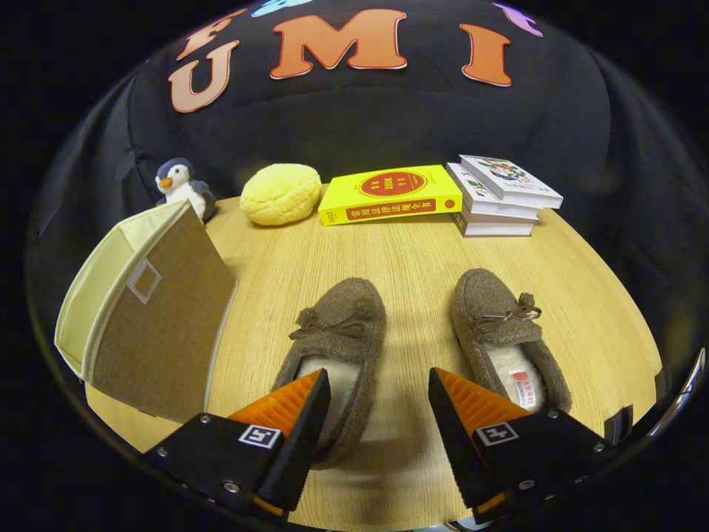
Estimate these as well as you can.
The surface at (282, 313) and the yellow book @ (389, 193): which one is nearer to the camera? surface at (282, 313)
I need to know which of the surface at (382, 357) and the wooden table @ (410, 251) is farther from the camera. wooden table @ (410, 251)
Quick sanity check: the round yellow bun-shaped cushion @ (281, 193) more than 20 cm out from the camera? yes
For this image, determine the depth of the surface at (329, 233). Answer in centimeters. Leave out the unit. 45.2
Would the surface at (487, 227) be farther from the viewpoint than the surface at (322, 161)? no
